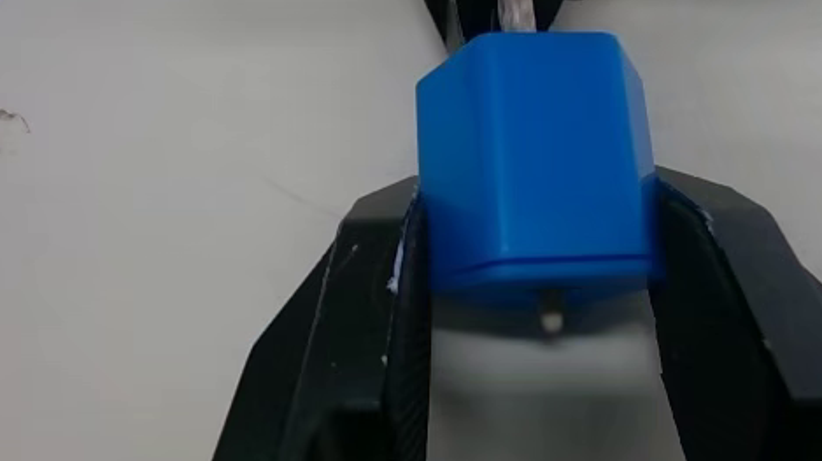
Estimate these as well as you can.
Input: How wide is the blue block located at (537, 176), so I know how far to open the claw? Tell me briefly.
Output: roughly 3.0 centimetres
Input: How far does the blue block located at (537, 176) lie from the point of view of this shot? Tell me briefly.
Output: About 7.9 centimetres from the camera.
